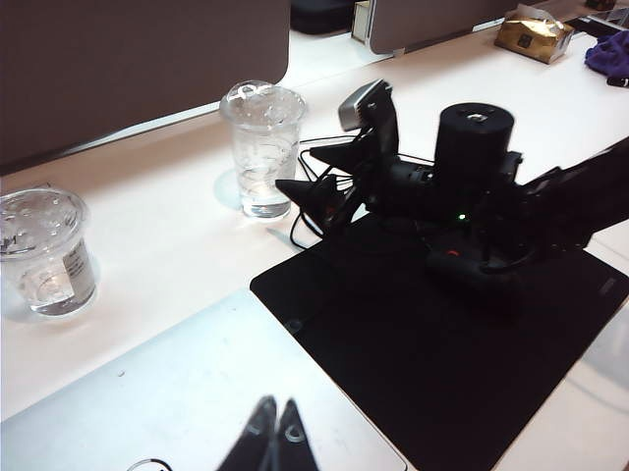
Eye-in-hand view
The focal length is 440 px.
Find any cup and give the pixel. (262, 147)
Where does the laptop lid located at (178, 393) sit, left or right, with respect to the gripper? Left
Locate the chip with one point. Chip not visible
